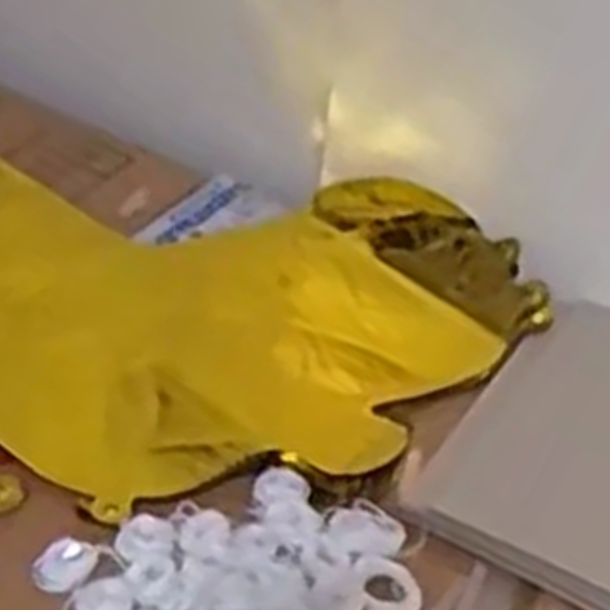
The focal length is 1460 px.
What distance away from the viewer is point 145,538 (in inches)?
22.44

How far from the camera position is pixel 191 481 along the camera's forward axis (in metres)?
0.597

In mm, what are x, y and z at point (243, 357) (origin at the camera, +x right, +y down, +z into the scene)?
(-28, 24, 656)

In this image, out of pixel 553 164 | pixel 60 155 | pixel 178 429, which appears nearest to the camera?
pixel 178 429

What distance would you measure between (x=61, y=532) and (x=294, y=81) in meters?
0.287

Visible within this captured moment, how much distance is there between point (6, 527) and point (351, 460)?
0.467 feet

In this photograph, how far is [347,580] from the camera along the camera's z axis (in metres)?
0.566

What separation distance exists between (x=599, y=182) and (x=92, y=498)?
282 mm

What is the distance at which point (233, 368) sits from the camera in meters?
0.651

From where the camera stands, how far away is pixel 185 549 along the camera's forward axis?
567 mm

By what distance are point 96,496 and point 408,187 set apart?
9.91 inches

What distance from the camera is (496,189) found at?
0.708 metres

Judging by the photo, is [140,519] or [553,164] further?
[553,164]

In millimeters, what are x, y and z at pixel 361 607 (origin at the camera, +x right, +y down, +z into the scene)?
(21, 115, 555)

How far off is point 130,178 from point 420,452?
0.791 feet

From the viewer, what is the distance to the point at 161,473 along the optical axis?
59.8cm

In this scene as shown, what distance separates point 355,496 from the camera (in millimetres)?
591

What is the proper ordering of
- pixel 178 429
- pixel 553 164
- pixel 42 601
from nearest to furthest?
pixel 42 601 → pixel 178 429 → pixel 553 164

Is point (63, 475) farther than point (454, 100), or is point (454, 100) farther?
point (454, 100)

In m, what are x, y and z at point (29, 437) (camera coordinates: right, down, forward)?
(-0.116, 0.056, 0.606)

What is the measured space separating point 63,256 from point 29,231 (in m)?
0.027

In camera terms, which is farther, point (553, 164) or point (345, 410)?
point (553, 164)

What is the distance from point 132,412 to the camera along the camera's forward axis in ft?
2.047
